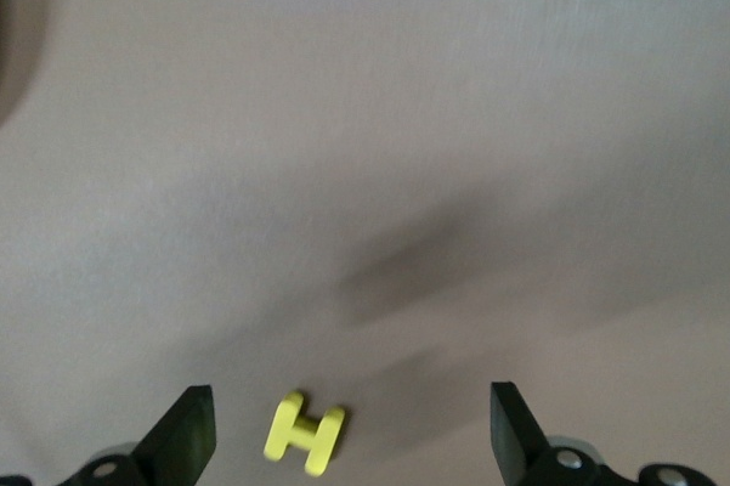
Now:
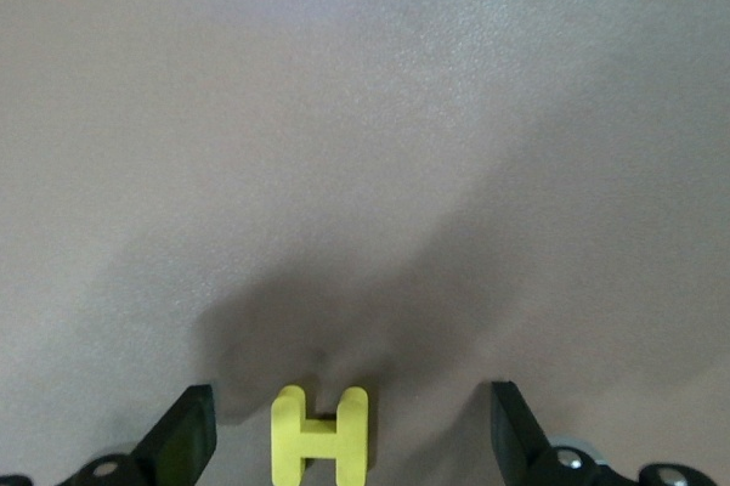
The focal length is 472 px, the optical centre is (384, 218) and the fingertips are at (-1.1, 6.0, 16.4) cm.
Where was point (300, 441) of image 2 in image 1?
[290, 432]
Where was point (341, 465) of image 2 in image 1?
[312, 455]
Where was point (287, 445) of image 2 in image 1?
[280, 431]
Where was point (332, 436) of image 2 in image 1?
[312, 436]
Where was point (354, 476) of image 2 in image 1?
[319, 464]
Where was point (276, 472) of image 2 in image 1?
[269, 444]
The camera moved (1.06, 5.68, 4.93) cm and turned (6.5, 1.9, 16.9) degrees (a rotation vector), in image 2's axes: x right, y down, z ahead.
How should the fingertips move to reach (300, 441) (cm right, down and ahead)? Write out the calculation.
Same point in image 1: (290, 432)
Lens distortion: small
Corrected for the turn = (290, 432) rotated by (-6.5, -1.9, -16.9) degrees = (347, 523)
Shift in y = 523 - 441 = 82 px
Pixels from centre = 523 - 218 = 305 px
Depth = (focal length * move down - pixels from centre * move ahead) / shift = (472 * 5.68 - 305 * 4.93) / 82 = (2680.96 - 1503.65) / 82 = 1177.31 / 82 = 14.4 cm
Right of the camera = (x - centre x) * depth / focal length = (300 - 384) * 14.4 / 472 = -2.6 cm
Down from the camera = (y - centre y) * depth / focal length = (441 - 218) * 14.4 / 472 = 6.8 cm
Offset = (right, down, depth) - fingertips = (-2.6, 6.8, 14.4) - (-1.1, 6.0, 16.4) = (-1.5, 0.8, -2.0) cm
Between the fingers? yes
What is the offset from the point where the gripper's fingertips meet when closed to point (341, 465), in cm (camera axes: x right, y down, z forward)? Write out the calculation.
Same point in image 1: (312, 455)
Lens distortion: small
Corrected for the turn = (312, 455) rotated by (-6.5, -1.9, -16.9) degrees = (376, 541)
Shift in y = 541 - 465 = 76 px
Pixels from centre = 541 - 218 = 323 px
Depth = (focal length * move down - pixels from centre * move ahead) / shift = (472 * 5.68 - 323 * 4.93) / 76 = (2680.96 - 1592.39) / 76 = 1088.57 / 76 = 14.3 cm
Right of the camera = (x - centre x) * depth / focal length = (341 - 384) * 14.3 / 472 = -1.3 cm
Down from the camera = (y - centre y) * depth / focal length = (465 - 218) * 14.3 / 472 = 7.5 cm
Offset = (right, down, depth) - fingertips = (-1.3, 7.5, 14.3) - (-1.1, 6.0, 16.4) = (-0.2, 1.5, -2.1) cm
Between the fingers? maybe
